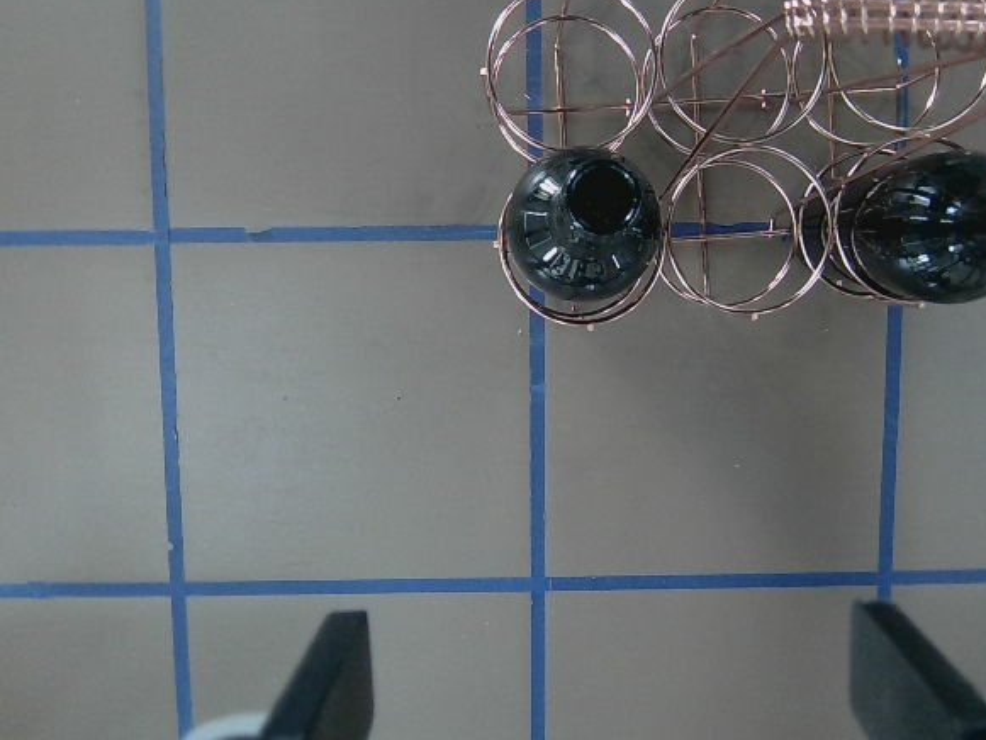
Q1. Euclidean distance, fingertips → the bottle near (582, 218), in meters? Round it.
A1. About 0.14 metres.

